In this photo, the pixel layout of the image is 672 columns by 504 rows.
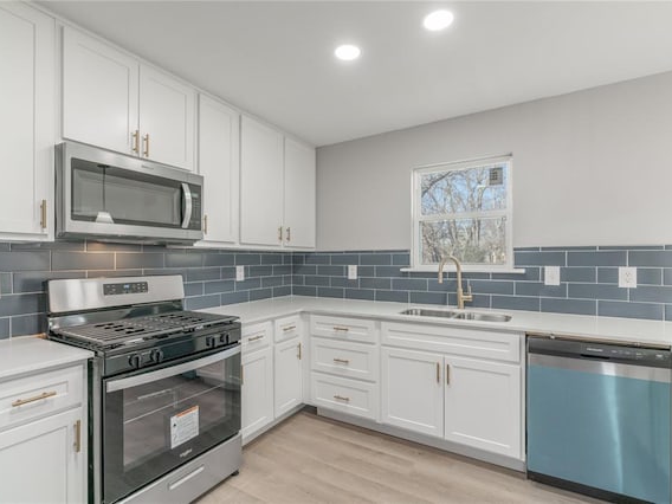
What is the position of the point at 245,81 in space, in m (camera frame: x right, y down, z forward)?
(-0.58, -1.10, 2.26)

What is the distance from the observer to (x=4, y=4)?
1.48 metres

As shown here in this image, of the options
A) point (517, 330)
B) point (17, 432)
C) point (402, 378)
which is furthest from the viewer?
point (402, 378)

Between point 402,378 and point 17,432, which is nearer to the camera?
point 17,432

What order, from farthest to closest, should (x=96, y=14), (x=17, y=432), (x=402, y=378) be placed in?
(x=402, y=378) > (x=96, y=14) > (x=17, y=432)

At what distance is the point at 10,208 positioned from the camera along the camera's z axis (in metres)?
1.49

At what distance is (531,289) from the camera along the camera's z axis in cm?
257

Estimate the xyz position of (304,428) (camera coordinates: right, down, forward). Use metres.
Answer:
(-0.24, 1.35, 2.70)

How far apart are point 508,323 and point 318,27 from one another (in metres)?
1.96

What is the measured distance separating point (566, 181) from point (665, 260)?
0.74 m

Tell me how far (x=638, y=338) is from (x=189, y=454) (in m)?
2.36

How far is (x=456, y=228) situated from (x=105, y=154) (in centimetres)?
249

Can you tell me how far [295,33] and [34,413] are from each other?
2021 millimetres

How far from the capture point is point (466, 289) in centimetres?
281

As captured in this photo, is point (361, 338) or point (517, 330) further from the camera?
point (361, 338)

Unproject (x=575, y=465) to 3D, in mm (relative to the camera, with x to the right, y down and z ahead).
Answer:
(1305, 1164, 1935)

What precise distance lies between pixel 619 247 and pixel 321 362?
221cm

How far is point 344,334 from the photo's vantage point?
2.70 metres

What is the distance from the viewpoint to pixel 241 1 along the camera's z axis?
1.57 m

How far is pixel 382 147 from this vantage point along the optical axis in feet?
10.6

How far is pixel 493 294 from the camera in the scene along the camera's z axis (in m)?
2.71

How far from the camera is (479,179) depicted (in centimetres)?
286

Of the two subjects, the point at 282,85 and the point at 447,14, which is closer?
the point at 447,14
